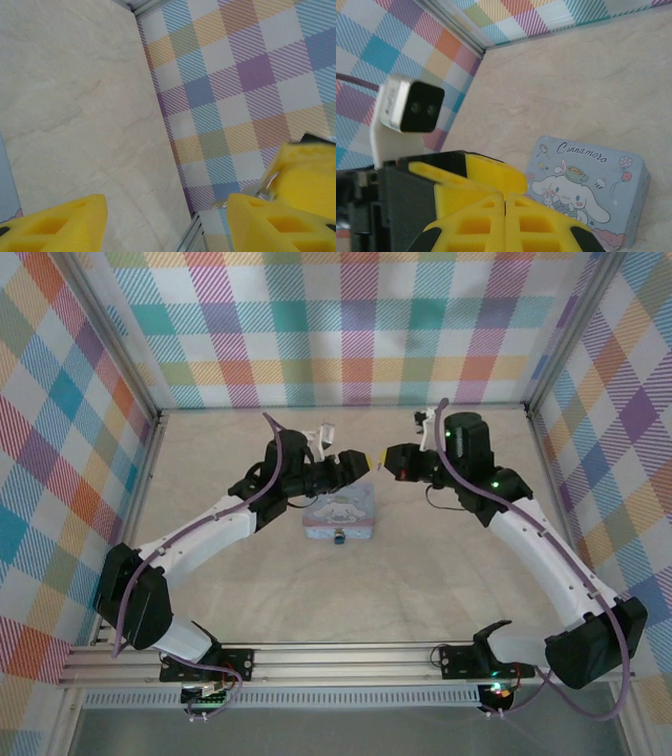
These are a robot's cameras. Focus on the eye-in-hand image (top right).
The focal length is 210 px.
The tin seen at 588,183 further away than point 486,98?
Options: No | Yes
No
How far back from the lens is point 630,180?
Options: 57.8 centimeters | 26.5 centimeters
26.5 centimeters
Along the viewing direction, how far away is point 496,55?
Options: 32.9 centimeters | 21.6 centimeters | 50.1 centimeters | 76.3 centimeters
76.3 centimeters
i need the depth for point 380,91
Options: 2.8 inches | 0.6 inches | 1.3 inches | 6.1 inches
6.1 inches
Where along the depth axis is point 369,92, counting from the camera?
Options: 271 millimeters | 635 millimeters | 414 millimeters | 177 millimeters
635 millimeters
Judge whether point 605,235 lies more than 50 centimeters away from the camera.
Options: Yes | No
No
